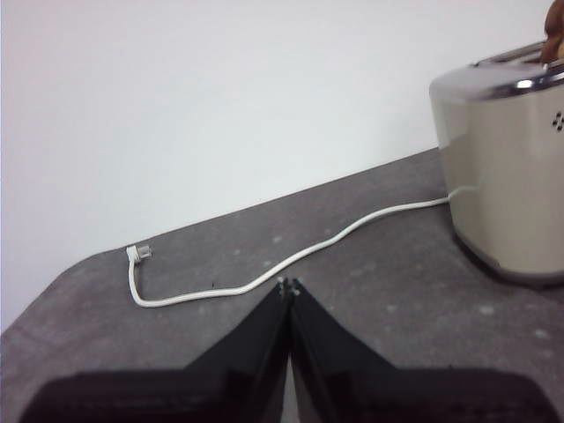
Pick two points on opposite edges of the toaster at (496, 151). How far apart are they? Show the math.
Real span ≈ 20.3 cm
Opposite edges: (496, 55), (496, 270)
Apparent span = 270 - 55 = 215 px
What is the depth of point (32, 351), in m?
0.506
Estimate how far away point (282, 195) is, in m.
0.770
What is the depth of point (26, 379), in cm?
44.9
